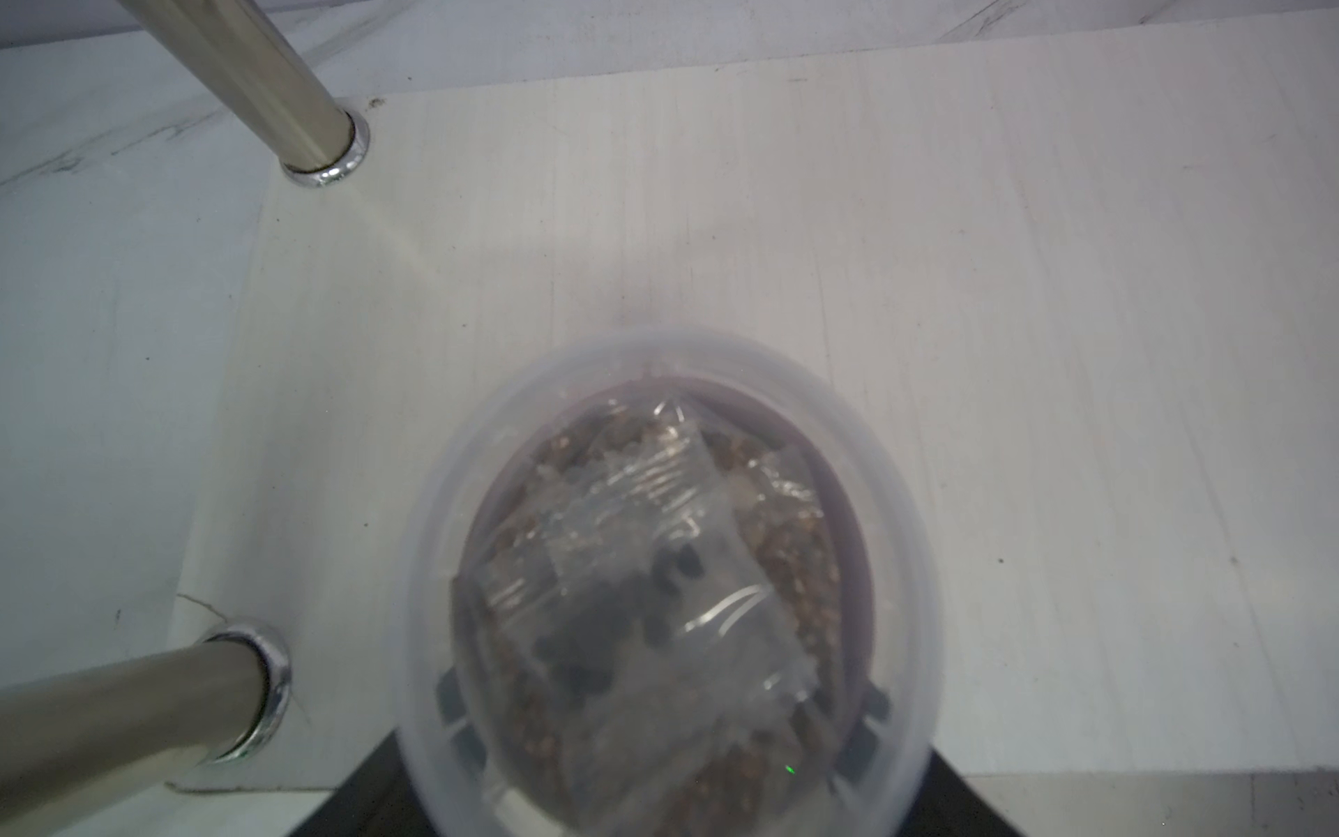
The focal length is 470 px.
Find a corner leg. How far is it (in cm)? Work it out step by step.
Location: (291, 109)
Opposite edges: (221, 100), (285, 37)
Size in pixels = sqrt((285 - 221)^2 + (100 - 37)^2) = 90 px
Physical size ≈ 2.5 cm
Distance = focal length * physical size / size in pixels = 470 * 2.5 / 90 = 13.1 cm
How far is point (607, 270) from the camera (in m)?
0.143
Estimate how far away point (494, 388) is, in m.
0.135
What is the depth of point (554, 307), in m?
0.141
